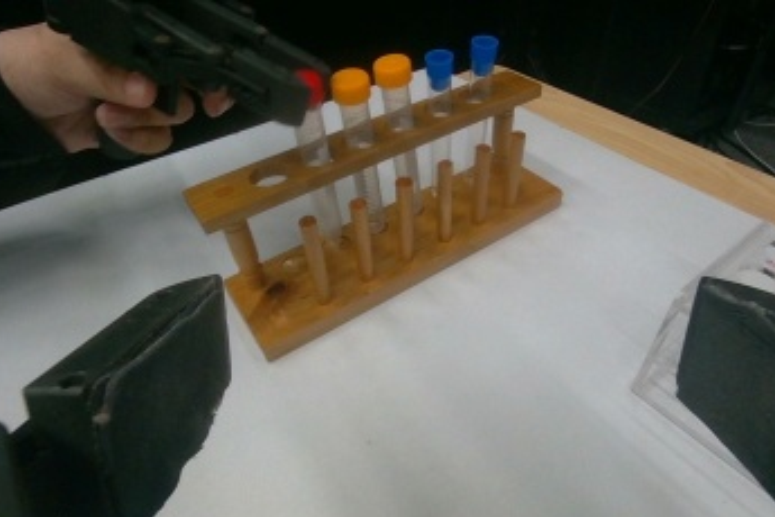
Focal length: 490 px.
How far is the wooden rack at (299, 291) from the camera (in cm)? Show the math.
Actual span ≈ 19.6 cm
Opposite edges: (238, 270), (523, 138)
Span in the image = √((523 − 238)² + (270 − 138)²) = 314 px
Distance = focal length × actual span ÷ span in the image = 490 × 19.6 ÷ 314 = 30.6 cm
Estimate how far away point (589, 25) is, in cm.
138.9
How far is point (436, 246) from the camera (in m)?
0.324
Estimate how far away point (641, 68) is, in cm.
137.7
